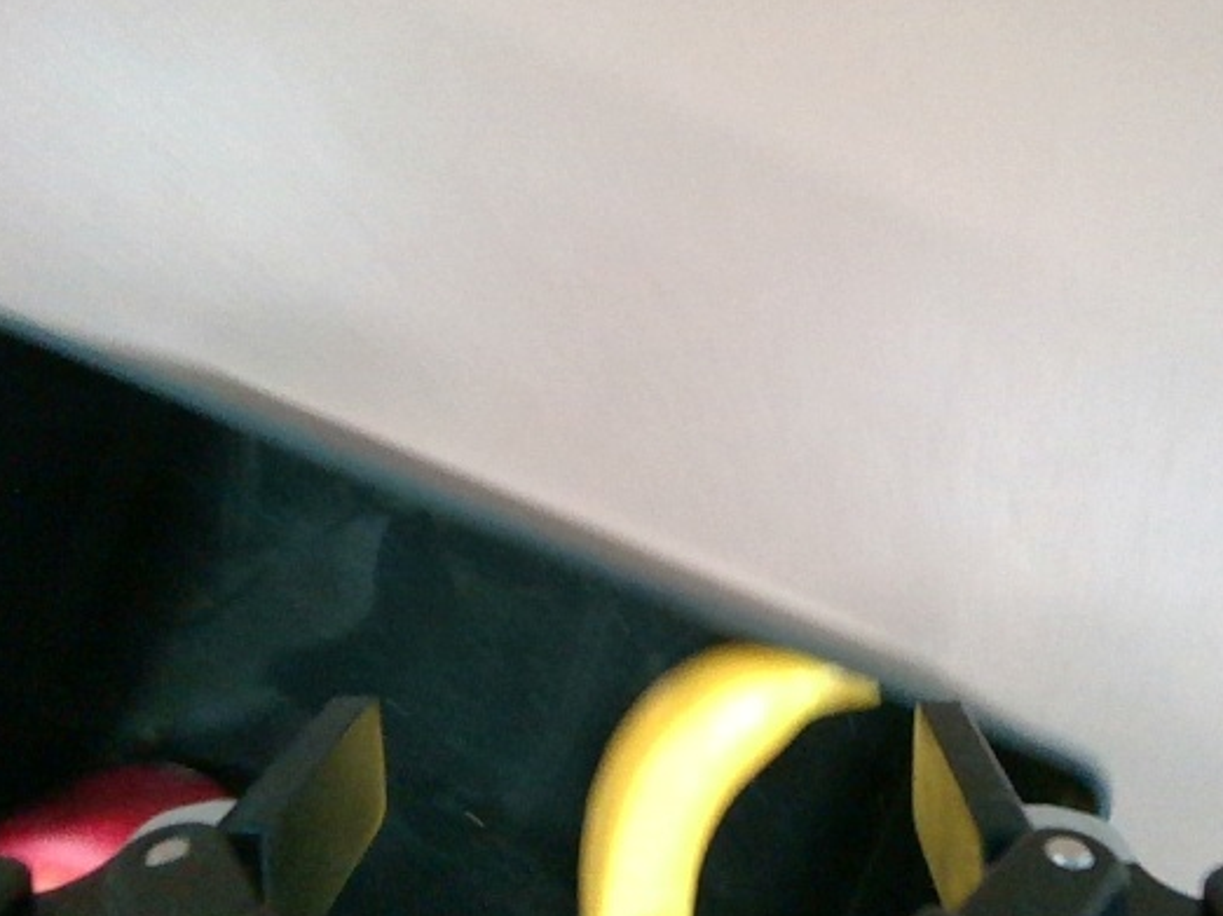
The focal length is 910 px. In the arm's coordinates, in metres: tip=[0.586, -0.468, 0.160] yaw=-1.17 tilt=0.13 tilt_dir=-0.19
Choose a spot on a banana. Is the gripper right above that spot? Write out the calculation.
Banana: pixel (664, 800)
Going straight down, the gripper lands at: (645, 598)
Offset right in the image ≈ 0.004 m
Offset up in the image ≈ -0.055 m
Image right, in the arm's axes = (cos(yaw), sin(yaw)) = (cos(-1.17), sin(-1.17)) = (0.390, -0.921)
Image up, in the arm's axes = (-sin(yaw), cos(yaw)) = (0.921, 0.390)
Move = offset right * image right + offset up * image up = 0.004 * (0.390, -0.921) + (-0.055) * (0.921, 0.390) = (-0.049, -0.025) m
Target = tip + move = (0.586, -0.468) + (-0.049, -0.025) = (0.537, -0.493) m
Length of the move = sqrt((-0.049)^2 + (-0.025)^2) = 0.055 m
Lined up (within 0.02 m)? 0.055 >= 0.02, so no
